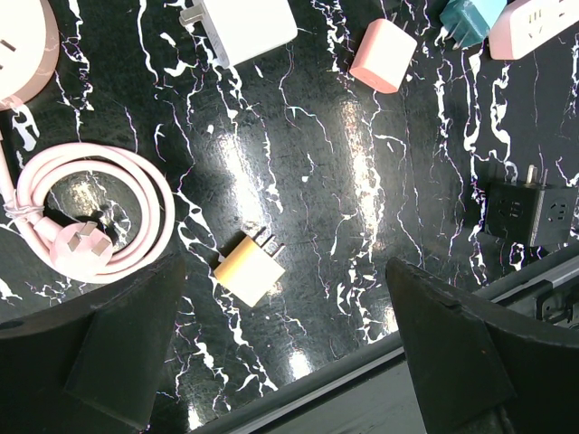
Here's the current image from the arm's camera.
### If I'm looking into the lens and want the white adapter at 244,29 moved next to the teal plug at 469,20, do I move it to my right or left?
1: right
2: left
2

### Which direction would be a mistaken instruction for sliding from the white adapter over to the teal plug at 469,20 in this image, left or right?
1: left
2: right
1

